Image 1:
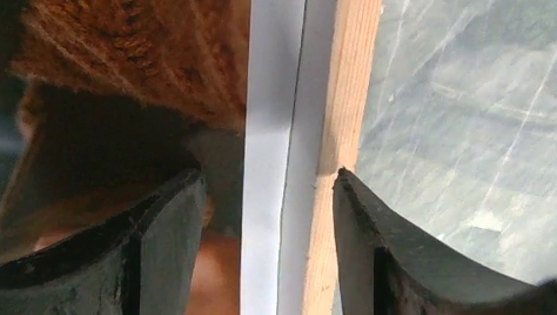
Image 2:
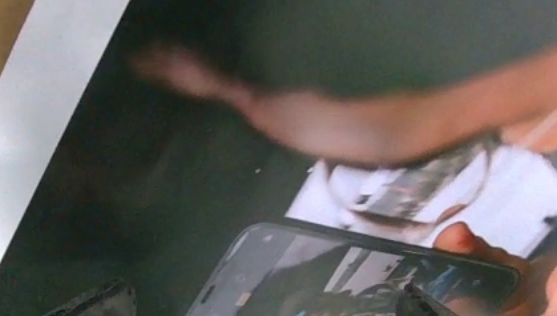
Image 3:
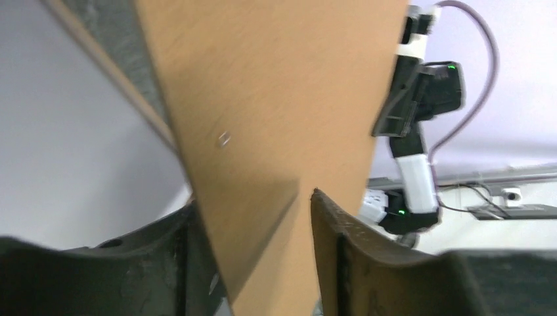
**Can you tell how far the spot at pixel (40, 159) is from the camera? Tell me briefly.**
It's 0.345 m away.

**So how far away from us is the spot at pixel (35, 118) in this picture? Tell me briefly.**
I'd say 0.346 m.

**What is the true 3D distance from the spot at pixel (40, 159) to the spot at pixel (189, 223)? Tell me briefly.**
approx 0.362 m

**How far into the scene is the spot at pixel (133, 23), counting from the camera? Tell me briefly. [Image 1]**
About 0.116 m.

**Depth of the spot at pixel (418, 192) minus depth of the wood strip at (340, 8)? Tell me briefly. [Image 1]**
Just about 0.099 m.

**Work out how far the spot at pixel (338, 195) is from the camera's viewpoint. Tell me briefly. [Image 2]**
Roughly 0.175 m.

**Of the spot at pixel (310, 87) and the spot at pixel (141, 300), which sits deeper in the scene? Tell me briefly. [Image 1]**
The spot at pixel (310, 87) is further.

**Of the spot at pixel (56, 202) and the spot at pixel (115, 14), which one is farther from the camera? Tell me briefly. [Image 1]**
The spot at pixel (56, 202), by depth.

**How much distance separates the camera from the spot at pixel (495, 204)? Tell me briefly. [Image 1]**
Its depth is about 0.278 m.

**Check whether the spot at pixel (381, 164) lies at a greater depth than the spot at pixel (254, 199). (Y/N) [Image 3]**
Y

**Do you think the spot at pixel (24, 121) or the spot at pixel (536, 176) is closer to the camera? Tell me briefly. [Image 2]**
The spot at pixel (24, 121) is the nearer one.

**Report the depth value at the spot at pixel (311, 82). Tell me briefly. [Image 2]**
About 0.152 m from the camera.

